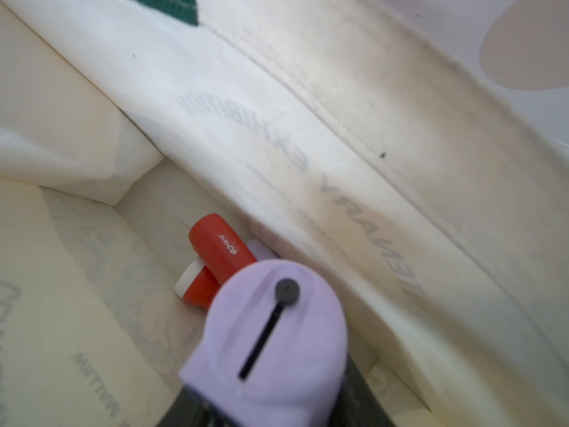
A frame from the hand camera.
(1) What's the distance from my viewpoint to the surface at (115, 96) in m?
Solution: 0.161 meters
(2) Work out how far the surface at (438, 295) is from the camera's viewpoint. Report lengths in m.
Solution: 0.095 meters
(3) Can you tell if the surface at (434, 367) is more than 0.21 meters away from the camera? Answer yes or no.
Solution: no
